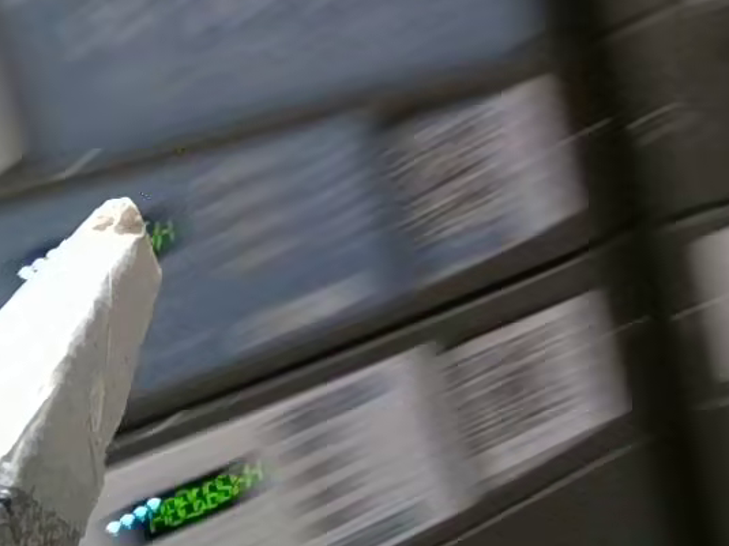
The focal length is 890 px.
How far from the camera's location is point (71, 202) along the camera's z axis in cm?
40.2

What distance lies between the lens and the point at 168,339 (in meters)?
0.425

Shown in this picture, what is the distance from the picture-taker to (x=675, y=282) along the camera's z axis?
53.0cm

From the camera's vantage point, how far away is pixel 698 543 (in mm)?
575

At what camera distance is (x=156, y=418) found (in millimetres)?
425
